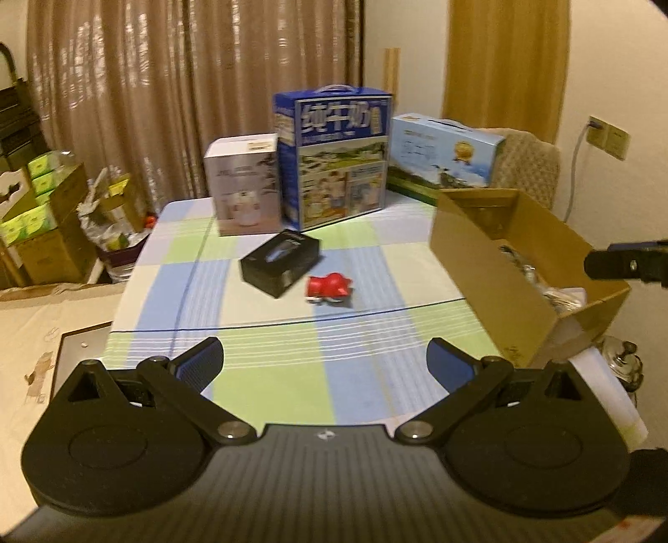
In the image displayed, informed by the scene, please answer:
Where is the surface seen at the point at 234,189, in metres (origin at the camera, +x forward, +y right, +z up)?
(0.580, -0.179, 0.148)

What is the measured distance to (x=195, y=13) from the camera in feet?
3.297

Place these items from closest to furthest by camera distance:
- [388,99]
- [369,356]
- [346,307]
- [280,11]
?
[369,356], [346,307], [388,99], [280,11]

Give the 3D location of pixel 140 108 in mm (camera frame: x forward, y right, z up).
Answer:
(1251, -958, 804)

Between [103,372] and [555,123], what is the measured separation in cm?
125.9

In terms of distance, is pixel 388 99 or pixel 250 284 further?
pixel 388 99

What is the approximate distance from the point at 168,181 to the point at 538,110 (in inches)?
69.76

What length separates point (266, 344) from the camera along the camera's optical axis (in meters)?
0.431

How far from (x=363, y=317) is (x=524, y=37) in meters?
0.952

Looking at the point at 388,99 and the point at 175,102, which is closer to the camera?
the point at 388,99

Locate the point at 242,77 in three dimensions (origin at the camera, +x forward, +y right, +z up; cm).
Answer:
(128.8, -40.6, 91.4)

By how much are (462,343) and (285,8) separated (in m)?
1.565

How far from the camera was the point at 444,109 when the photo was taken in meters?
0.747

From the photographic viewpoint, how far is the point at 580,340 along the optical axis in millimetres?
338

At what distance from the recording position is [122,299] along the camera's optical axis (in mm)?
486

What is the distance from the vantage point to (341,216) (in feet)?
2.255

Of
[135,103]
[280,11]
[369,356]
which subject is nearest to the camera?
[369,356]

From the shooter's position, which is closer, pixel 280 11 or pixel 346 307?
pixel 346 307

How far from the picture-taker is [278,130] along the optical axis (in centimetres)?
57.6

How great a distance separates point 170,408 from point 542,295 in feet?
1.256

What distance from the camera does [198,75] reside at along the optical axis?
1.206 m

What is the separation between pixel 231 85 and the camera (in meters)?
1.312

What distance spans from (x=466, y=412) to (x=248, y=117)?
1635 millimetres
